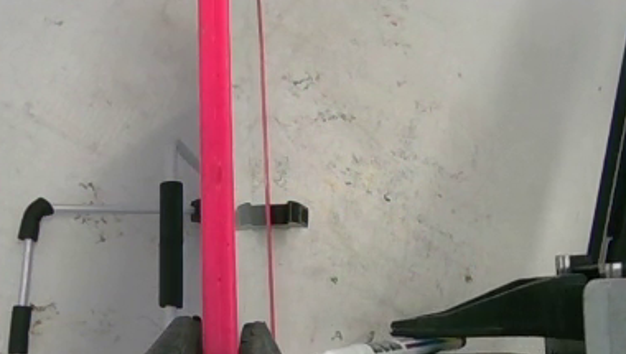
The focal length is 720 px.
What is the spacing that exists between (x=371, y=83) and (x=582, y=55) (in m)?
0.231

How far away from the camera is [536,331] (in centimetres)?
31.2

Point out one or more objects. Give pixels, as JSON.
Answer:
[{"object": "marker", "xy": [368, 349]}]

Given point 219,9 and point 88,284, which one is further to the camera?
point 88,284

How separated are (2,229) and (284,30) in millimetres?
246

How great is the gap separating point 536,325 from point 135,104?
27.2cm

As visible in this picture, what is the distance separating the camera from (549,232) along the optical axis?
1.865ft

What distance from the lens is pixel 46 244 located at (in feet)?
1.282

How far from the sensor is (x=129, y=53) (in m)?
0.460

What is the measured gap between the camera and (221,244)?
0.120 m

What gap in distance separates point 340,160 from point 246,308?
0.131 meters

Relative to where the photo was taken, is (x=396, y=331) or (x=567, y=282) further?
(x=396, y=331)

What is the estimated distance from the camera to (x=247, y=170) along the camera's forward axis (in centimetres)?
46.8

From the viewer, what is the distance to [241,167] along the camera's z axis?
0.467 metres

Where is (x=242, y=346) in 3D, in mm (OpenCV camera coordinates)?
(-12, 29, 119)

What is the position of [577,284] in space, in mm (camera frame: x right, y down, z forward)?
(105, 43, 292)

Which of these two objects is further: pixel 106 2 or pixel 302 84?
pixel 302 84

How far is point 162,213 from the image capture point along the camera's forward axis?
42.3cm
